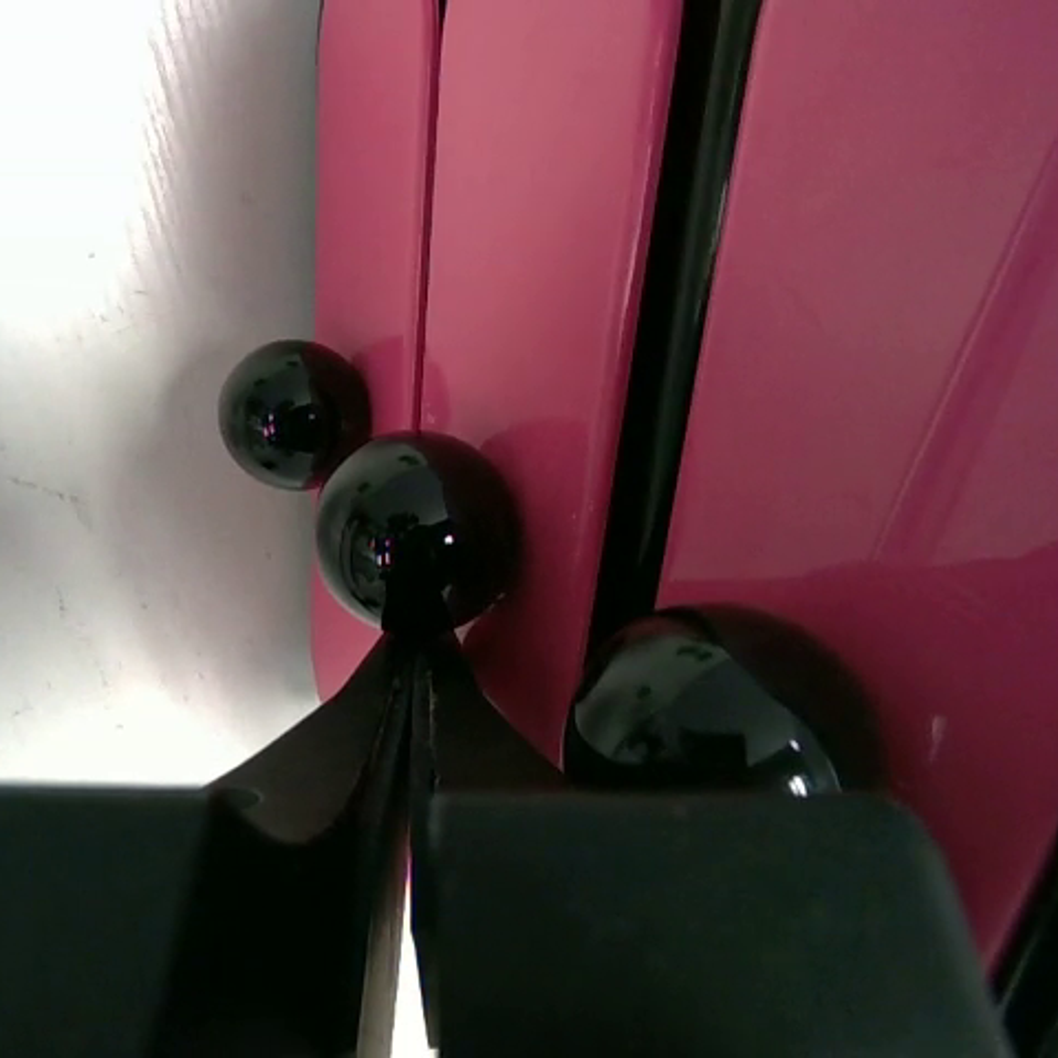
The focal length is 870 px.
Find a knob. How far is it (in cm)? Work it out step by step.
Location: (292, 408)
Opposite edges: (239, 464), (344, 360)
Size in pixels = sqrt((344 - 239)^2 + (464 - 360)^2) = 148 px
Real size ≈ 3.0 cm
Depth = focal length * real size / size in pixels = 870 * 3.0 / 148 = 17.6 cm
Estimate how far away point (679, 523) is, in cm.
9.9
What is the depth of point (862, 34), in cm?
7.1
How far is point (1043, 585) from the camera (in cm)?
6.6
